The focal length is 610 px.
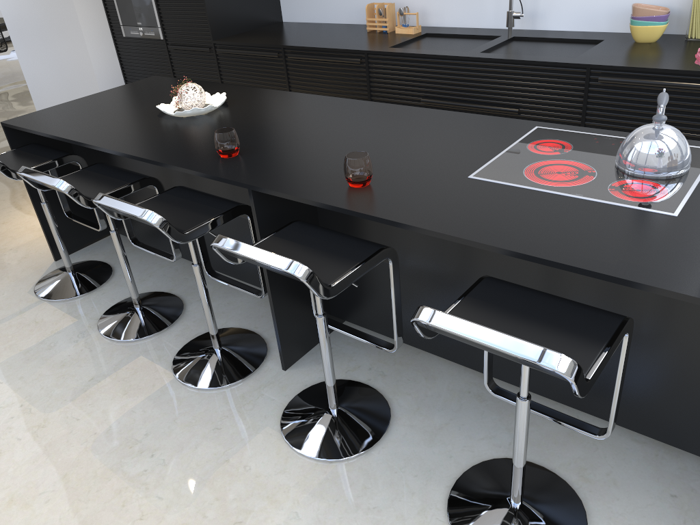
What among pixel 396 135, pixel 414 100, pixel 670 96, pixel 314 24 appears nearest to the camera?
pixel 396 135

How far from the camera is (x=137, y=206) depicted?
6.79ft

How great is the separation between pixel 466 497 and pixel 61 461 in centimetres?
147

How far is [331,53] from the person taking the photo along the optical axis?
415 cm

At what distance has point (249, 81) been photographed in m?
4.77

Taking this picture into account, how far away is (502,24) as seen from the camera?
13.6 feet

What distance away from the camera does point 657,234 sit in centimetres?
159

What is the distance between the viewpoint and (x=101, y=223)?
3.23m

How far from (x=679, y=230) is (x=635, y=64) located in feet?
5.93

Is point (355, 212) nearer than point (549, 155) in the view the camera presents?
Yes

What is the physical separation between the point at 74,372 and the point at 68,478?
0.64 m

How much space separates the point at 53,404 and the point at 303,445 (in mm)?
1124

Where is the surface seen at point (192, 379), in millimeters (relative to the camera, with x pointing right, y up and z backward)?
(-662, -493, -2548)

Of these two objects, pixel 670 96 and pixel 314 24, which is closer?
pixel 670 96

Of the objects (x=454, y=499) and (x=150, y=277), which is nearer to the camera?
(x=454, y=499)

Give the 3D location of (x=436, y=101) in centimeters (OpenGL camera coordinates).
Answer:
(54, 101, -379)

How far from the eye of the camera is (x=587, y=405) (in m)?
2.08

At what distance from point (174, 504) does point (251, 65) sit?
3522 millimetres

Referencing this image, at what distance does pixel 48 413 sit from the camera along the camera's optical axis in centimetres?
248

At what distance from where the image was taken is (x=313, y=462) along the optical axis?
7.00ft

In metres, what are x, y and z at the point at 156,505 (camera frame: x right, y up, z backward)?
(-0.65, -0.82, -2.04)

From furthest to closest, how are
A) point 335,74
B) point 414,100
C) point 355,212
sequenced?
point 335,74 → point 414,100 → point 355,212

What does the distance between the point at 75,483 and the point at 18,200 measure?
310 centimetres
